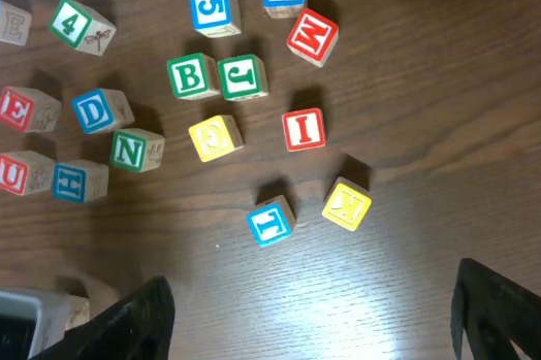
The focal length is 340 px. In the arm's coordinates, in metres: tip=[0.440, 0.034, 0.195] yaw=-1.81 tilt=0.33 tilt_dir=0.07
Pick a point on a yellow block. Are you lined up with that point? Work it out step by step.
Yellow block: at (349, 203)
Where the gripper would land: (328, 189)
Gap right in the image ≈ 0.017 m
Gap up in the image ≈ -0.008 m
Image right, in the arm's axes = (cos(yaw), sin(yaw)) = (cos(-1.81), sin(-1.81)) = (-0.237, -0.972)
Image up, in the arm's axes = (-sin(yaw), cos(yaw)) = (0.972, -0.237)
Move = gap right * image right + gap up * image up = 0.017 * (-0.237, -0.972) + (-0.008) * (0.972, -0.237) = (-0.012, -0.015) m
Goal = tip + move = (0.440, 0.034) + (-0.012, -0.015) = (0.428, 0.019) m
Length of the move = sqrt((-0.012)^2 + (-0.015)^2) = 0.019 m
Lined up (within 0.02 m)? 0.019 < 0.02, so yes
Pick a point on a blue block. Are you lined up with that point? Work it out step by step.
Blue block: at (266, 220)
Where the gripper would land: (328, 189)
Gap right in the image ≈ -0.050 m
Gap up in the image ≈ -0.024 m
Image right, in the arm's axes = (cos(yaw), sin(yaw)) = (cos(-1.81), sin(-1.81)) = (-0.237, -0.972)
Image up, in the arm's axes = (-sin(yaw), cos(yaw)) = (0.972, -0.237)
Move = gap right * image right + gap up * image up = -0.050 * (-0.237, -0.972) + (-0.024) * (0.972, -0.237) = (-0.011, 0.054) m
Goal = tip + move = (0.440, 0.034) + (-0.011, 0.054) = (0.429, 0.088) m
Length of the move = sqrt((-0.011)^2 + 0.054^2) = 0.055 m
Lined up (within 0.02 m)? 0.055 >= 0.02, so no
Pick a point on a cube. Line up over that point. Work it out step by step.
Cube: at (85, 30)
Where the gripper would land: (328, 189)
Gap right in the image ≈ -0.196 m
Gap up in the image ≈ 0.128 m
Image right, in the arm's axes = (cos(yaw), sin(yaw)) = (cos(-1.81), sin(-1.81)) = (-0.237, -0.972)
Image up, in the arm's axes = (-sin(yaw), cos(yaw)) = (0.972, -0.237)
Move = gap right * image right + gap up * image up = -0.196 * (-0.237, -0.972) + 0.128 * (0.972, -0.237) = (0.171, 0.160) m
Goal = tip + move = (0.440, 0.034) + (0.171, 0.160) = (0.611, 0.194) m
Length of the move = sqrt(0.171^2 + 0.160^2) = 0.234 m
Lined up already (within 0.02 m)? 0.234 >= 0.02, so no
